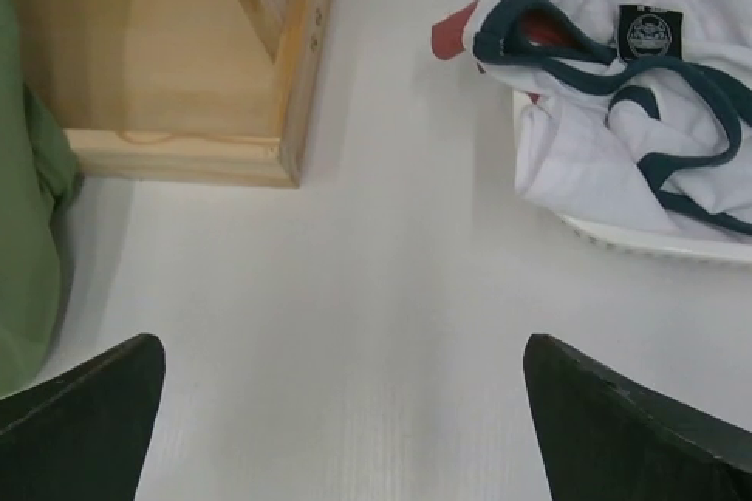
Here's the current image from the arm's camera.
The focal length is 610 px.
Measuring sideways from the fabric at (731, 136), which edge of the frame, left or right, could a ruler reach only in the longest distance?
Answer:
Left.
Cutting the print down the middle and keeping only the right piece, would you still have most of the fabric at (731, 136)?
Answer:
Yes.
